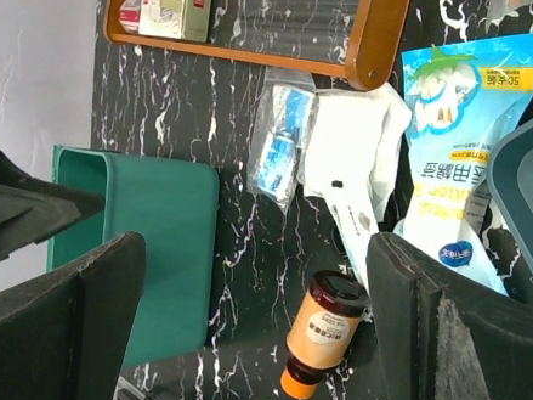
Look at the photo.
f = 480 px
Could you work out the 3D offset from the gripper's fingertips to the blue label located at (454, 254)? Three numbers please, in inches, along the camera axes: x right, y down, z forward.
(4.2, 0.9, 4.7)
